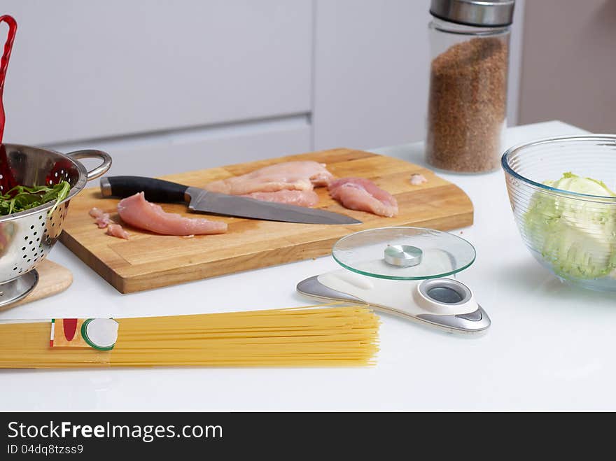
**Question:** Need depth of the kitchen scale at (404,277) from the camera.
A) 1.15 m B) 0.77 m
**Answer:** A

**Question:** How long is the raw chicken breast at (275,179)?
A) 0.33 m B) 0.15 m C) 0.71 m D) 1.53 m
**Answer:** B

**Question:** how long the kitchen scale at (404,277) in real life
A) 0.04 m B) 0.18 m C) 0.08 m
**Answer:** B

**Question:** The kitchen knife at (216,201): how long?
A) 0.13 m B) 0.63 m C) 0.29 m
**Answer:** C

